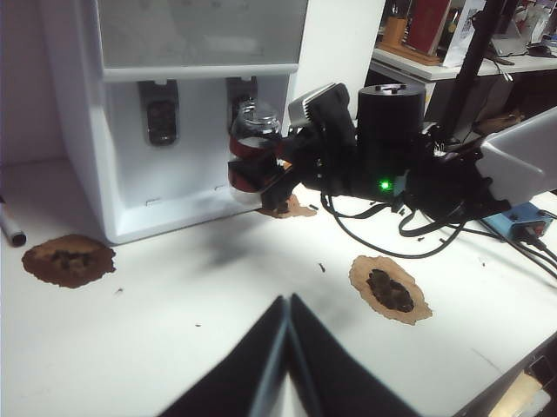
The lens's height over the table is 0.357 m.
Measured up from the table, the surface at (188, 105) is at 0.167 m.
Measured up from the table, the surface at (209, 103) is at 0.166 m.
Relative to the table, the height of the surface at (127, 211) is 0.023 m.
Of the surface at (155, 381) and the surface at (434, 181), the surface at (155, 381) is lower.
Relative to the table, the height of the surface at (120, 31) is 0.264 m.
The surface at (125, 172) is 0.082 m above the table.
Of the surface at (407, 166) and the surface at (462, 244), the surface at (407, 166) is higher.
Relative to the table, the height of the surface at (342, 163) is 0.170 m.
